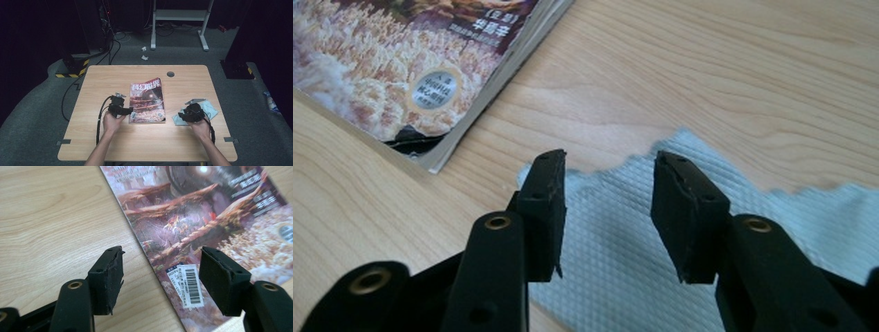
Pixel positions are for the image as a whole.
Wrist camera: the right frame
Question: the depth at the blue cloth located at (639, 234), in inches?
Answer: 5.2 in

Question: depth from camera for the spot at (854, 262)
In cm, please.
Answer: 12.4 cm

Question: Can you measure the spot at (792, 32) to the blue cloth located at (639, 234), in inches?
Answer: 5.7 in

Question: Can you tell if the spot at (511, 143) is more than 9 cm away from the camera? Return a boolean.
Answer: True

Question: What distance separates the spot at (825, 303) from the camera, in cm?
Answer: 4.9 cm

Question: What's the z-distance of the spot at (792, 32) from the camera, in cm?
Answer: 16.6 cm

